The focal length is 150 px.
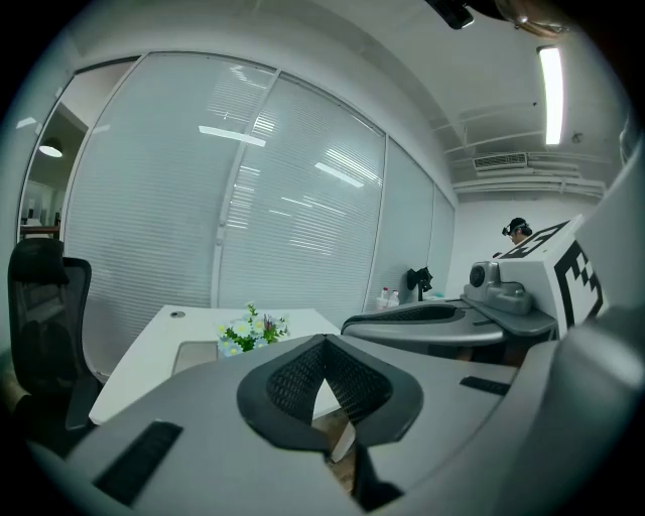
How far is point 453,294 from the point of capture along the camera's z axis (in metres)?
2.183

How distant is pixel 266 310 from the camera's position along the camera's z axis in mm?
758

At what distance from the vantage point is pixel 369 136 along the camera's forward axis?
110.8 cm

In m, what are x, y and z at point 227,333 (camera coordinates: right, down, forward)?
(-0.193, 0.149, 0.261)

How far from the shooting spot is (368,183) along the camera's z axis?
1.143 m

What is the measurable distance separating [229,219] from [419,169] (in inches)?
83.33

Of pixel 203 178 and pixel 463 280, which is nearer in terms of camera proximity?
pixel 203 178

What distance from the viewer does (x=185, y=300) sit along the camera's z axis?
2.082 feet

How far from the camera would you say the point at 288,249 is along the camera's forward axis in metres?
0.903

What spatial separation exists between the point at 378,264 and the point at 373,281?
15.6 centimetres

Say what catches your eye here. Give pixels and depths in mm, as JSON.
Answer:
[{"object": "tray", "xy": [195, 354], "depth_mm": 313}, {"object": "flower", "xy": [251, 329], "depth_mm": 282}]

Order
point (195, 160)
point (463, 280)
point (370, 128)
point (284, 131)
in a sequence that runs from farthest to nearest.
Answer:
1. point (463, 280)
2. point (370, 128)
3. point (284, 131)
4. point (195, 160)

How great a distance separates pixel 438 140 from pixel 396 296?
292.5cm

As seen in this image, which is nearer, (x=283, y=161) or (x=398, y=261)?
(x=283, y=161)

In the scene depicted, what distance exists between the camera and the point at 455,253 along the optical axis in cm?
229.1

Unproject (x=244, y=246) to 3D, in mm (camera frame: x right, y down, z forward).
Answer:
(-429, -73, 777)

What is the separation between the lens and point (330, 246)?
1038mm

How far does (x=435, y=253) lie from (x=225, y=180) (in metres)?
2.517
